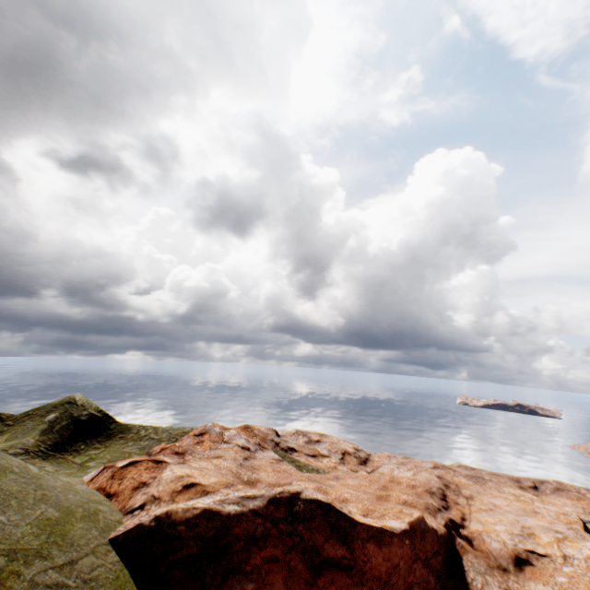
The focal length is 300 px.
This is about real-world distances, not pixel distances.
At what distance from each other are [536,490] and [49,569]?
58.2m

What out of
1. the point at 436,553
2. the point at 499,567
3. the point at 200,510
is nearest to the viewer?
the point at 200,510

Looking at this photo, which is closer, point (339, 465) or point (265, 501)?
point (265, 501)

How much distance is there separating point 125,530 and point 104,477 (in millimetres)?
6345

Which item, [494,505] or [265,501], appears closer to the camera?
[265,501]

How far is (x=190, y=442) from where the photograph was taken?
27328 mm

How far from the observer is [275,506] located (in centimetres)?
1634

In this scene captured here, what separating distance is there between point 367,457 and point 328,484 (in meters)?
15.6

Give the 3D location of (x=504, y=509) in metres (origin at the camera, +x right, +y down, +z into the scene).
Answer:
(22.82, 23.32, 32.09)

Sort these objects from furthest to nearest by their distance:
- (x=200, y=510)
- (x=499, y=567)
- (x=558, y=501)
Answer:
1. (x=558, y=501)
2. (x=499, y=567)
3. (x=200, y=510)

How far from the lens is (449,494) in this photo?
1284 inches

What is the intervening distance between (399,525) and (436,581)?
5.55m

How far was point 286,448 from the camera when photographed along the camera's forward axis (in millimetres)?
34906

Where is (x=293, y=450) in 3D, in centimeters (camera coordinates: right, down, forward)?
(-17, 1882, 3575)

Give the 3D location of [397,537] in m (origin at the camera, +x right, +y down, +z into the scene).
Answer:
(6.20, 14.64, 17.78)

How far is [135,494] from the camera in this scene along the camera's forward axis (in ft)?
54.6

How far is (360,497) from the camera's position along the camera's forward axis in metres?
25.0

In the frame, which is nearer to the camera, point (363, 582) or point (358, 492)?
point (363, 582)

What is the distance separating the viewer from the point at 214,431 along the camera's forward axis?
1119 inches

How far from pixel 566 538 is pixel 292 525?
100 ft

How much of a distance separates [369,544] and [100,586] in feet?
44.0

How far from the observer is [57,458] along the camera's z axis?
81.9 ft

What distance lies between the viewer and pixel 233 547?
1477cm
